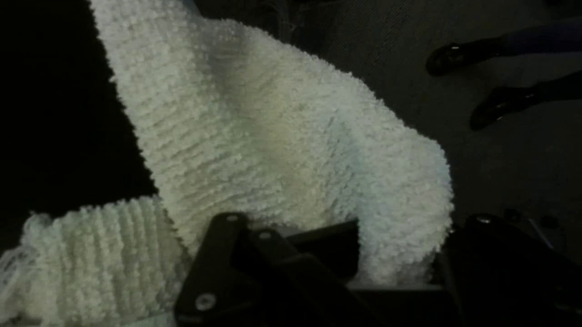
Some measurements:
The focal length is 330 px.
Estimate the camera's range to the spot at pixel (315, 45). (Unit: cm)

118.5 cm.

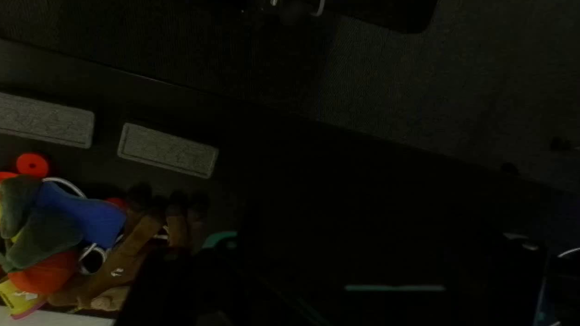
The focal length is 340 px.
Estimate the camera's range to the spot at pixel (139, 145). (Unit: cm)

43.4 cm.

